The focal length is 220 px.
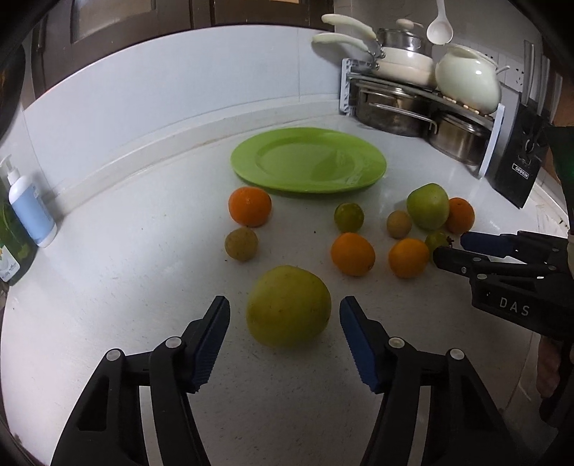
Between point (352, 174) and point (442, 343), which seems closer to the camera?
point (442, 343)

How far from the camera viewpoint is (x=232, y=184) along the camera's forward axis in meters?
0.28

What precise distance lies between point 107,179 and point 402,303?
0.48 meters

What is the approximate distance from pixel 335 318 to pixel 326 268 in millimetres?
45

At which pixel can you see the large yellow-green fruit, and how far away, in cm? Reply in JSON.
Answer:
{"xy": [289, 305], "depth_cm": 10.9}

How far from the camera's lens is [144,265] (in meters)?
0.18

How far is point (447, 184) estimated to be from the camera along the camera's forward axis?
279mm

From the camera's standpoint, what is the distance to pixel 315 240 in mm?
200

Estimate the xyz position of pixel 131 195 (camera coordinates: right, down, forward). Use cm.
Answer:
(-24.0, -7.5, 28.1)

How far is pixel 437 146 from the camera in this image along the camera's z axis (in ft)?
1.25

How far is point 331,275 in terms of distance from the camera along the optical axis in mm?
173

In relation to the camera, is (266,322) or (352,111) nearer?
(266,322)

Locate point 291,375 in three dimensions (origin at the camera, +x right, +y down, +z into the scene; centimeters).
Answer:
(0.4, 8.3, 12.1)

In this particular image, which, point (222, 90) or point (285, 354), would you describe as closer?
point (285, 354)

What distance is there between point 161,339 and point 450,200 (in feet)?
1.01

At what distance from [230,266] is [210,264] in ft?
0.07

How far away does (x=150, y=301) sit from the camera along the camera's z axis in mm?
158

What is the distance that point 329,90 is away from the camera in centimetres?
47.7
